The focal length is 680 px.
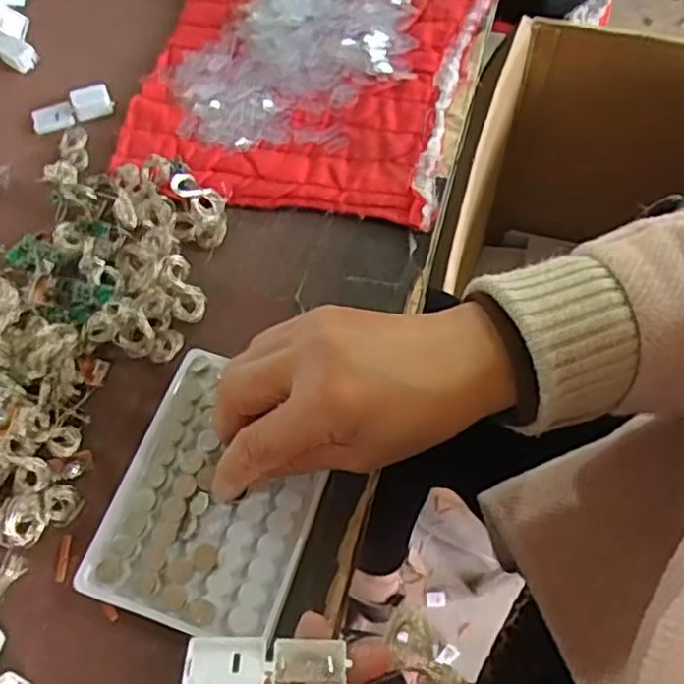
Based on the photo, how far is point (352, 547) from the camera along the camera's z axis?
328 mm

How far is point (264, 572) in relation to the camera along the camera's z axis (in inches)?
12.24

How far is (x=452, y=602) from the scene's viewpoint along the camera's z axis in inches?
38.78

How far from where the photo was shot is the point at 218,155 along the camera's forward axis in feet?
1.465

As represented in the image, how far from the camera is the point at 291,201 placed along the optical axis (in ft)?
1.406

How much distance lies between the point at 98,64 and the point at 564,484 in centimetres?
43.9

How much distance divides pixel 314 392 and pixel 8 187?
0.301 m

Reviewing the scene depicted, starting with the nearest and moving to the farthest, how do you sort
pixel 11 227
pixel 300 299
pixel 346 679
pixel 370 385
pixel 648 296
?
pixel 346 679
pixel 370 385
pixel 648 296
pixel 300 299
pixel 11 227

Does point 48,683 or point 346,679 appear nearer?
point 346,679

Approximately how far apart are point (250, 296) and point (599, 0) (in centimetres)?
72.3

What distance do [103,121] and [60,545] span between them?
29.4 cm

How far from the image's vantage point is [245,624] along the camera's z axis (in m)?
0.302

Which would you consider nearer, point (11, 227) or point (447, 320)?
point (447, 320)

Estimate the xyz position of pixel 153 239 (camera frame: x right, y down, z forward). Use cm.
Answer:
(-10.7, -5.8, 38.5)

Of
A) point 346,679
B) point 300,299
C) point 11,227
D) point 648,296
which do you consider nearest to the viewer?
point 346,679

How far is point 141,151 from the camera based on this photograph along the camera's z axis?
447 millimetres

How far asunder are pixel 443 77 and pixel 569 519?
30.6 centimetres

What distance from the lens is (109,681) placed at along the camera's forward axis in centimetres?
30.7

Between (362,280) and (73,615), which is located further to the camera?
(362,280)

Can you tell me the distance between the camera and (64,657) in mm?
312

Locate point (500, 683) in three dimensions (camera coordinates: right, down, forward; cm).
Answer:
(12.1, 26.0, 51.8)

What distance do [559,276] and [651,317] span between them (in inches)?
1.71

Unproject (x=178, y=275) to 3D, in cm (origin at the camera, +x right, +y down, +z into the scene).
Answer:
(-9.4, -3.8, 38.9)
